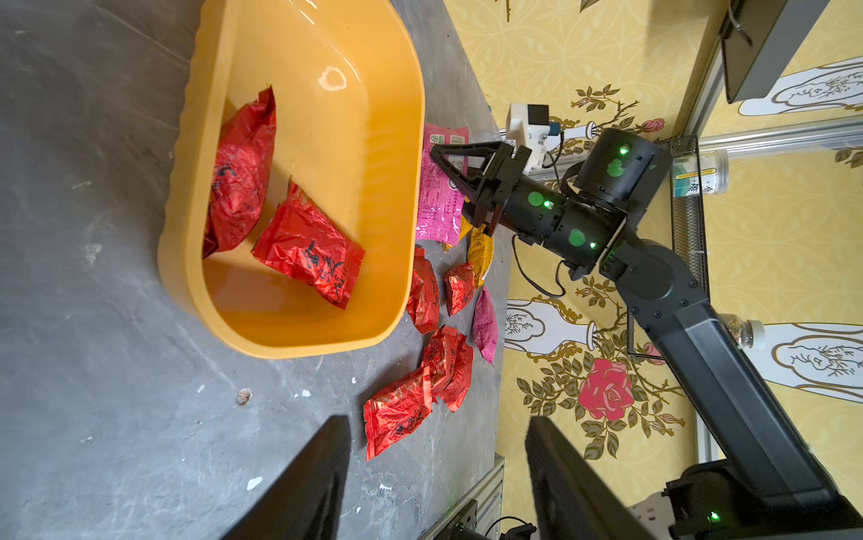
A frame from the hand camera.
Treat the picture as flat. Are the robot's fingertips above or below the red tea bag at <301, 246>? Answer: In the picture, the robot's fingertips are below the red tea bag at <301, 246>.
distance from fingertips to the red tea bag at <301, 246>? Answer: About 0.146 m straight-line.
